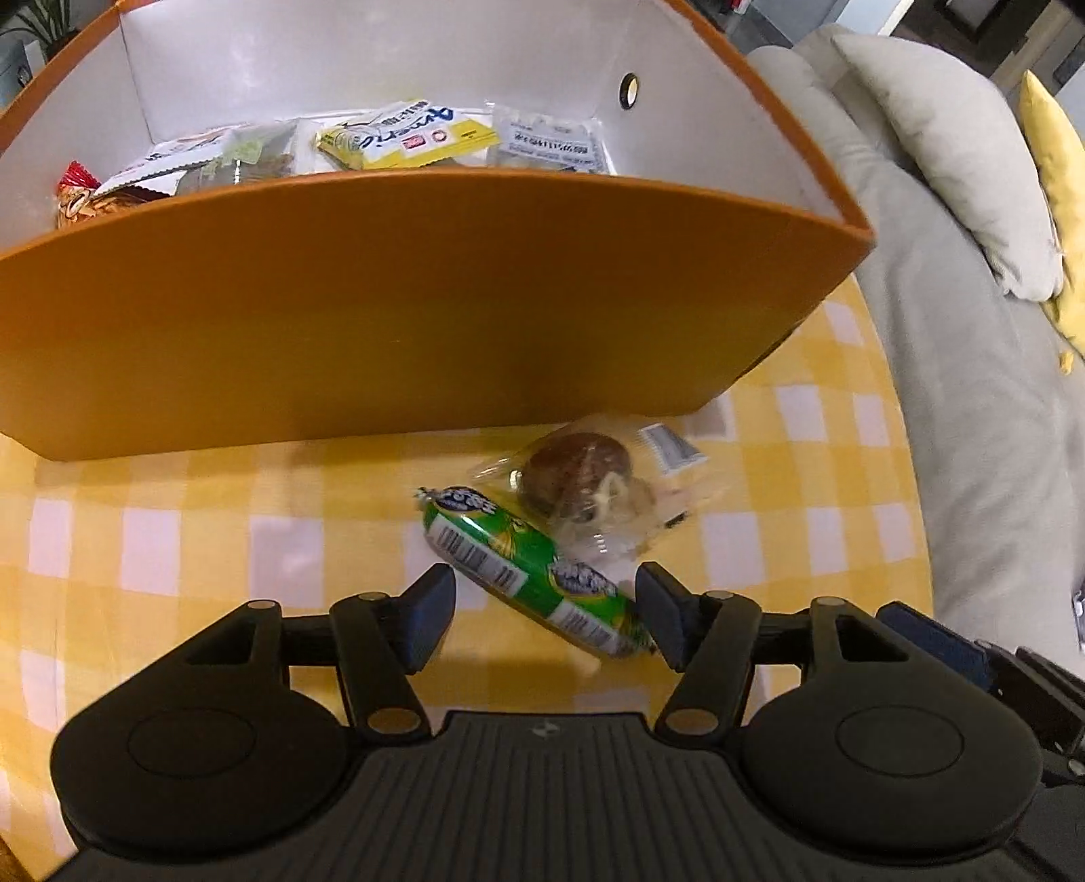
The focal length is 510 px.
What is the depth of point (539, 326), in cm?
13.0
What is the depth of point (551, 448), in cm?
16.5
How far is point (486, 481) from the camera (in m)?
0.181
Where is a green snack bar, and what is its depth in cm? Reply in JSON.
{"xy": [502, 552], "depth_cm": 15.3}
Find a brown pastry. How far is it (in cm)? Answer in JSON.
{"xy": [563, 475], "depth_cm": 15.6}
